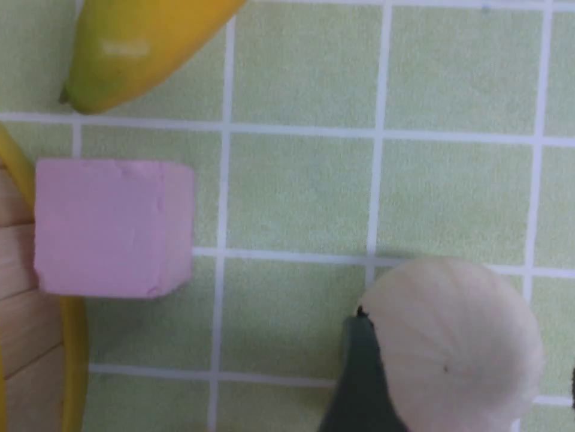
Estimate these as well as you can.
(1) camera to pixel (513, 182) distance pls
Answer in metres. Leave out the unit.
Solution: 0.189
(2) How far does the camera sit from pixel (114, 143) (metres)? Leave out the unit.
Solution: 0.190
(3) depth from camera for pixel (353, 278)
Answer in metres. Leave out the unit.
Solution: 0.191
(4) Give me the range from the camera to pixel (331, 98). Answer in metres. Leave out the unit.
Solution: 0.190
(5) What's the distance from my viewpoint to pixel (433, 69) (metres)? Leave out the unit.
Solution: 0.189
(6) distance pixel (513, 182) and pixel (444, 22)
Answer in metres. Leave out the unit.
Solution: 0.059
